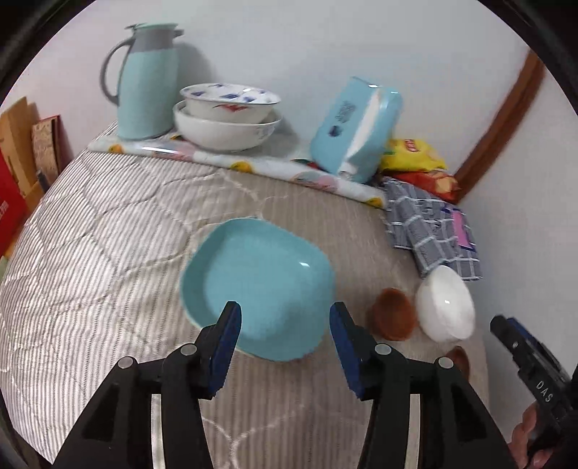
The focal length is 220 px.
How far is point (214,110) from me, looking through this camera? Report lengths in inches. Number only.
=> 10.7
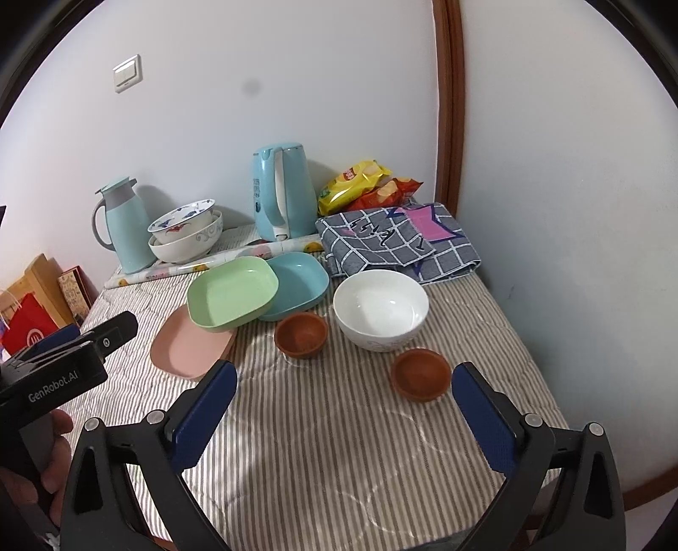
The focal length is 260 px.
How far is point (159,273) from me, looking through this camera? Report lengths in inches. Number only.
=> 19.1
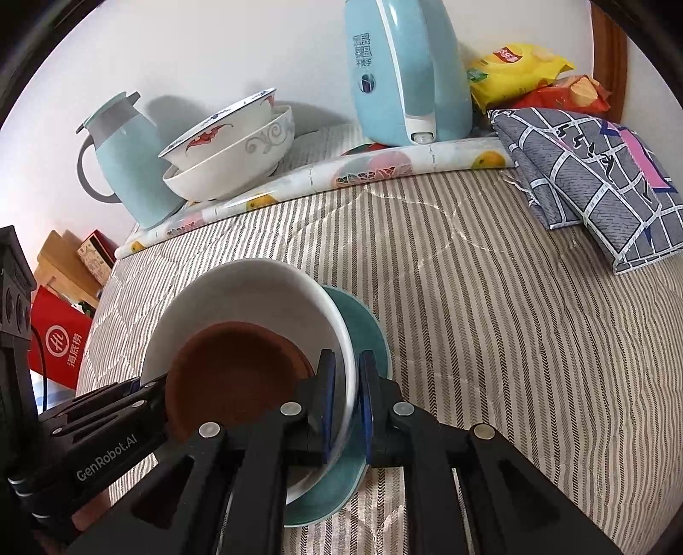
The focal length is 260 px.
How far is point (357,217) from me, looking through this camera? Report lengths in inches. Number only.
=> 9.2
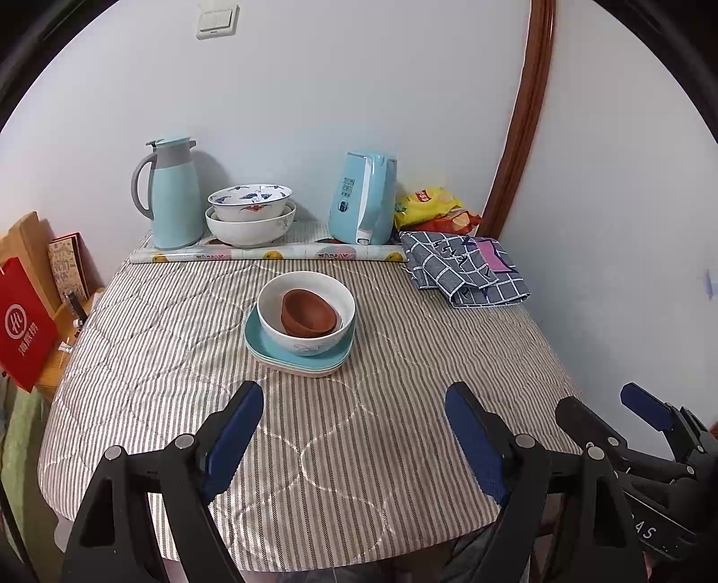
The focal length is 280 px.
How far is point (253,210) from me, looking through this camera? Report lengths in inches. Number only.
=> 18.1
